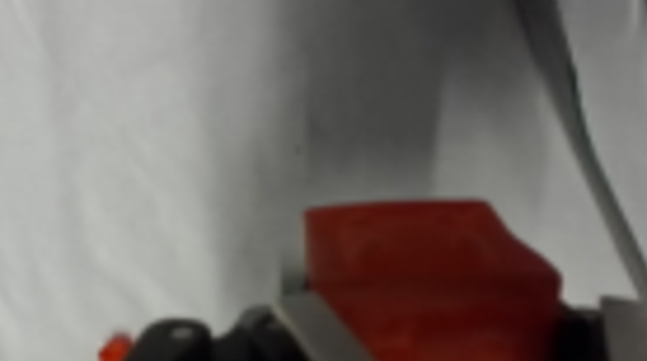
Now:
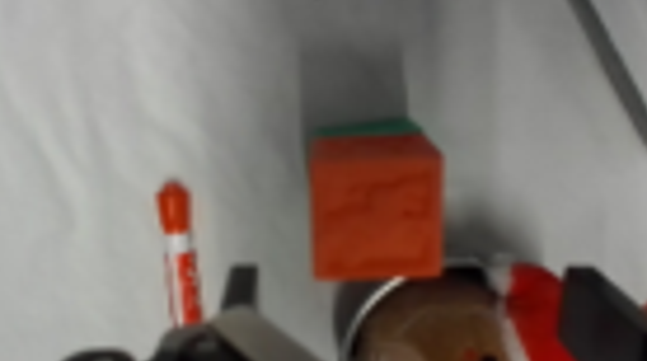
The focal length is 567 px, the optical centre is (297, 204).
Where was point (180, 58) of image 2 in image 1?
[136, 204]
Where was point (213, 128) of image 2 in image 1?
[169, 283]
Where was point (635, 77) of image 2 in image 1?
out of view
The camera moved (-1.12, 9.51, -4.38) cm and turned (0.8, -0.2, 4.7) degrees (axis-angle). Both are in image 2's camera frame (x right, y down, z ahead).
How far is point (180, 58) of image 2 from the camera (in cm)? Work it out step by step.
In image 1: (136, 204)
Lens distortion: small
With the camera's turn undone = (136, 204) rotated by (-0.8, 0.2, -4.7) degrees = (139, 225)
Parallax in y = 225 - 58 = 167 px
Pixels from centre = 225 - 204 = 21 px
Depth = (focal length * move down - pixels from centre * move ahead) / parallax = (567 * 9.51 - 21 * (-4.38)) / 167 = (5392.17 - (-91.98)) / 167 = 5484.15 / 167 = 32.8 cm
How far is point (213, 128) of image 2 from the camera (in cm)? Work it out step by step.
In image 1: (169, 283)
Lens distortion: small
With the camera's turn undone = (169, 283) rotated by (-0.8, 0.2, -4.7) degrees = (178, 301)
Parallax in y = 301 - 128 = 173 px
Pixels from centre = 301 - 204 = 97 px
Depth = (focal length * move down - pixels from centre * move ahead) / parallax = (567 * 9.51 - 97 * (-4.38)) / 173 = (5392.17 - (-424.86)) / 173 = 5817.03 / 173 = 33.6 cm
